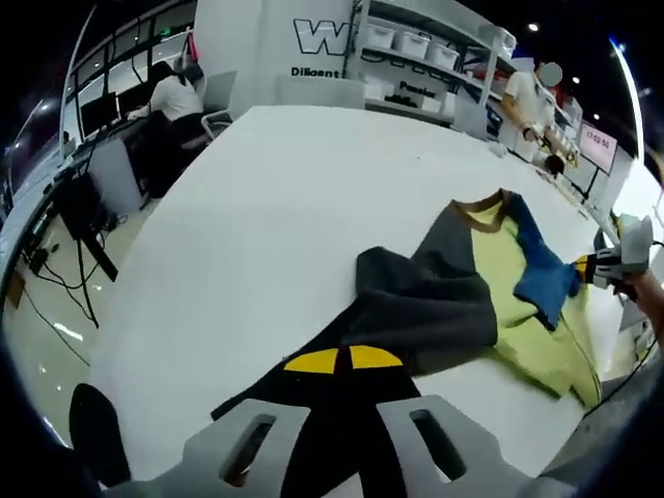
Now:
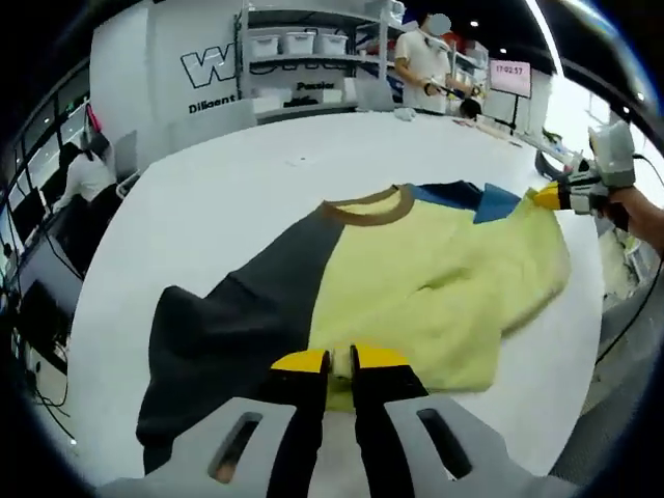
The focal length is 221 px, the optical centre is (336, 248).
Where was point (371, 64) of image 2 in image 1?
[475, 88]
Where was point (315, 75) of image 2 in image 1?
[420, 79]
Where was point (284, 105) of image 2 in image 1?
[385, 98]
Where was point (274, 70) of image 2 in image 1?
[382, 61]
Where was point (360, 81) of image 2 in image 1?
[460, 100]
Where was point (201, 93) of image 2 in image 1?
[307, 60]
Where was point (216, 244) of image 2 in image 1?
[347, 198]
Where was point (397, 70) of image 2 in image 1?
[503, 105]
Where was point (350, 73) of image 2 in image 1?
[452, 89]
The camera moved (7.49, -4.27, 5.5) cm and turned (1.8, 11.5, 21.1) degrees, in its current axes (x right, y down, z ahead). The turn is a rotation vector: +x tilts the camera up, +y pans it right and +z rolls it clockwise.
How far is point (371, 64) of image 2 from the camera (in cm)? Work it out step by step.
Same point in image 1: (475, 88)
Lens distortion: too large to triangulate
Estimated depth ≈ 222.3 cm
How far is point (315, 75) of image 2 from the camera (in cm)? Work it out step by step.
Same point in image 1: (420, 79)
Lens distortion: too large to triangulate
Estimated depth ≈ 212.5 cm
